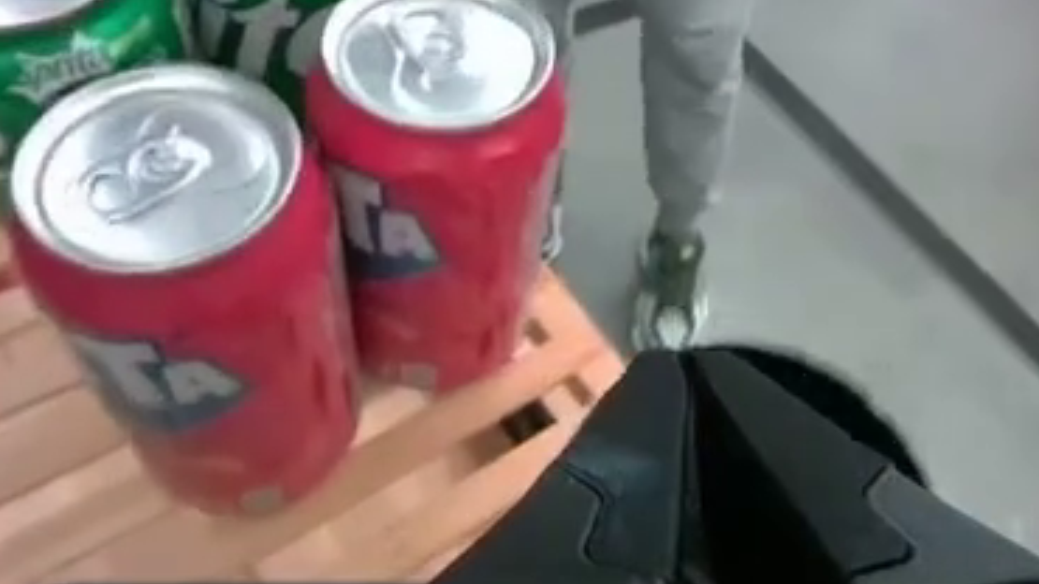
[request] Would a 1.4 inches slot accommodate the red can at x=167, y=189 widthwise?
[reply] No
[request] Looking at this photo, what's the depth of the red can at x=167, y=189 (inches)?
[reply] 7.1 inches
